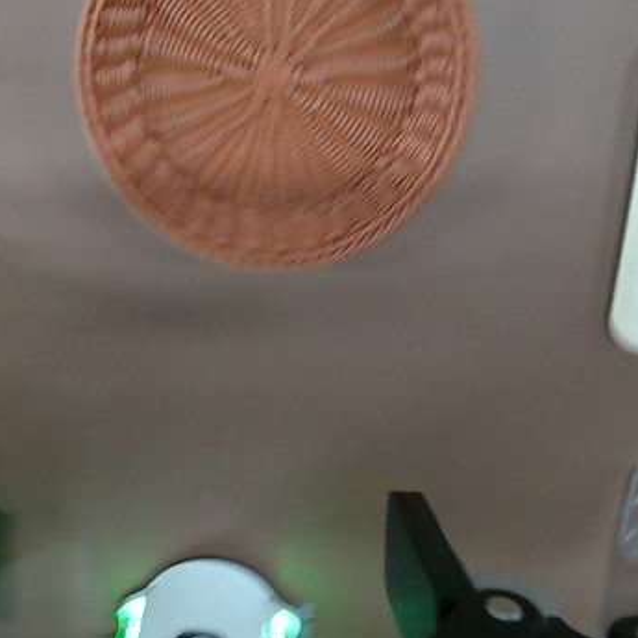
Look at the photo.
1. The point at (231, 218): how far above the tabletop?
2.6 cm
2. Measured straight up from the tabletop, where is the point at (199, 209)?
2.7 cm
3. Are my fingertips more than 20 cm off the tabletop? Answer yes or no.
Yes
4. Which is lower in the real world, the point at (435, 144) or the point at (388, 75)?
The point at (388, 75)
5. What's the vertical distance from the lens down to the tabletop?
59.4 cm
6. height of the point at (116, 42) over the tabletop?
3.5 cm
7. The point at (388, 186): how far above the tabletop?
3.6 cm
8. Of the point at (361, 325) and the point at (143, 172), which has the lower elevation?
The point at (361, 325)
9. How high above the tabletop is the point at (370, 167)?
1.7 cm
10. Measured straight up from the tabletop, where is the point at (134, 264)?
0.0 cm
